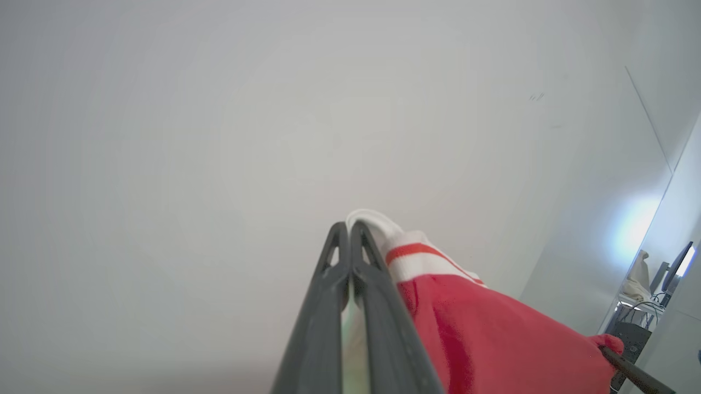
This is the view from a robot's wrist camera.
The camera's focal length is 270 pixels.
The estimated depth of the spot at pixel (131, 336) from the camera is 24.6 cm.
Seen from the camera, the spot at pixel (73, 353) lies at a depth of 22.8 cm.
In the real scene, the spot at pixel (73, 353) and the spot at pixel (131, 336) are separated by 4.9 cm, point to point.
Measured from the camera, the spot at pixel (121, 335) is 24.3 cm away.
